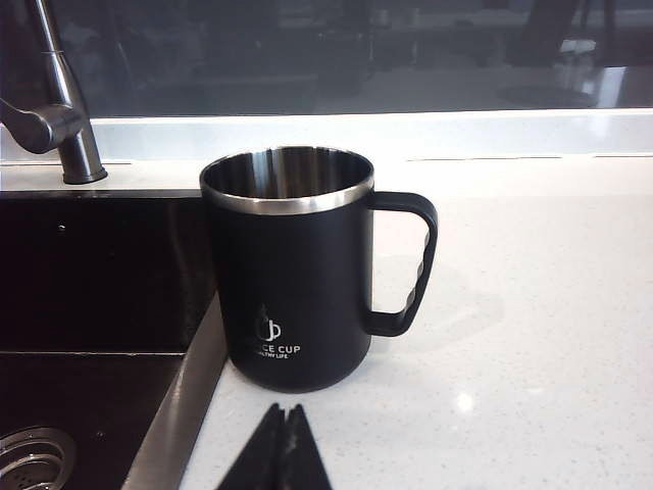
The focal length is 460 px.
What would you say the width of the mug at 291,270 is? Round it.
11 centimetres.
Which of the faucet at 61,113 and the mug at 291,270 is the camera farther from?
The faucet.
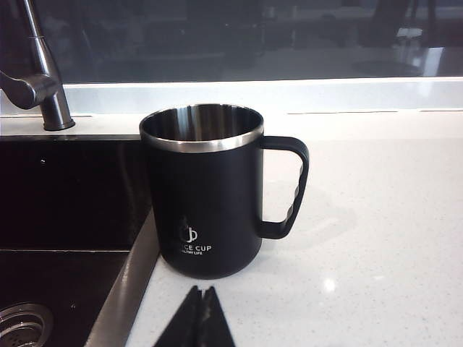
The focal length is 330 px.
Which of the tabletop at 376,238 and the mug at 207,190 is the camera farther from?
The tabletop.
